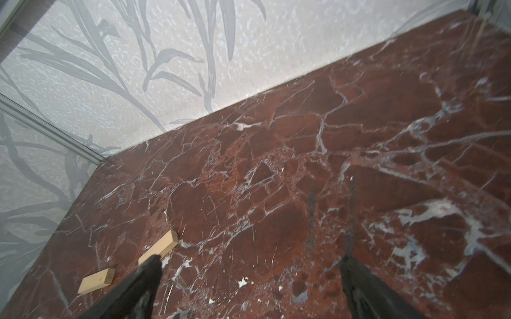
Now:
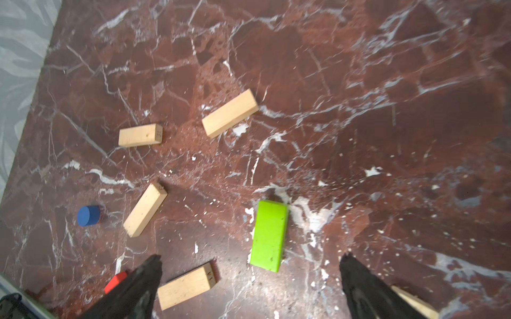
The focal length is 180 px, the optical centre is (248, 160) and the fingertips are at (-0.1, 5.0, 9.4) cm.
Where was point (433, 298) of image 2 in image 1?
out of view
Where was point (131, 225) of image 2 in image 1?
out of view
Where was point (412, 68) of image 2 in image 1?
[260, 200]
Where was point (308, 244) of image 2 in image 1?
out of view
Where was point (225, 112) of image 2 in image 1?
[154, 249]
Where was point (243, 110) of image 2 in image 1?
[165, 245]
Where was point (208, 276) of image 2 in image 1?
out of view
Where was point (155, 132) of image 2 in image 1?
[106, 275]
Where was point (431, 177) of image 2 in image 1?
[277, 279]
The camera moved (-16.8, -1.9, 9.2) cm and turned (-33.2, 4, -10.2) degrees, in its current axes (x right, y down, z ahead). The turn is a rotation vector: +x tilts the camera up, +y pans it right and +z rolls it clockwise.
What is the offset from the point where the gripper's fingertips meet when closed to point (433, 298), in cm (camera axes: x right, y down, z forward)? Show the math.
Match in image 1: out of view, so can't triangulate
Estimated depth ≈ 15.8 cm
Right of the camera ≈ 16.3 cm
Down from the camera ≈ 11.3 cm
Offset = (right, down, depth) − fingertips = (16.3, 11.3, 15.8) − (-0.1, 5.0, 9.4) = (16.4, 6.3, 6.4) cm
Is that point where the fingertips would close? no
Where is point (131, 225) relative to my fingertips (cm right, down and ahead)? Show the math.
Match in image 1: out of view, so can't triangulate
Estimated depth ≈ 25.9 cm
Right of the camera ≈ -16.9 cm
Down from the camera ≈ 8.8 cm
Offset = (right, down, depth) − fingertips = (-16.9, 8.8, 25.9) − (-0.1, 5.0, 9.4) = (-16.8, 3.8, 16.5) cm
Is that point where the fingertips would close? no
